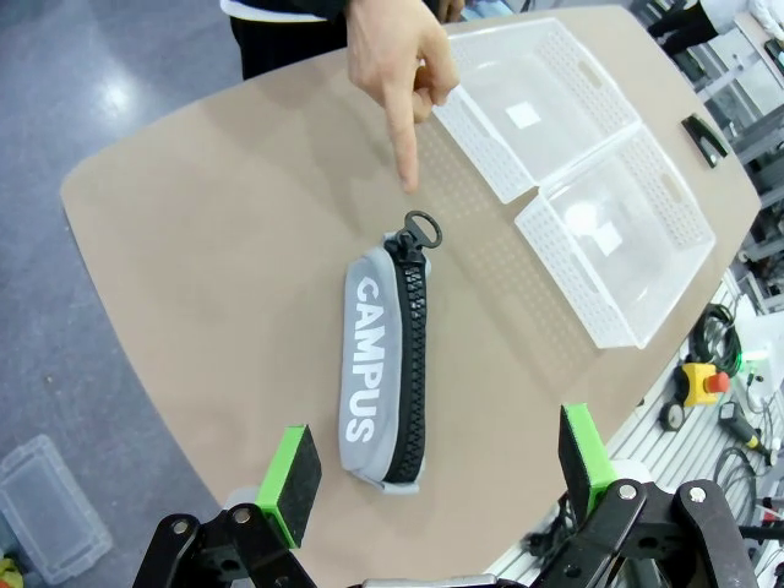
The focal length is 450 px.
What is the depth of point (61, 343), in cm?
107.5
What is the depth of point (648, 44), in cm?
79.8
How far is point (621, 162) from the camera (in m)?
0.61
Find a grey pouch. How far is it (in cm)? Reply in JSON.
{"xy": [386, 355], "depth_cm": 37.0}
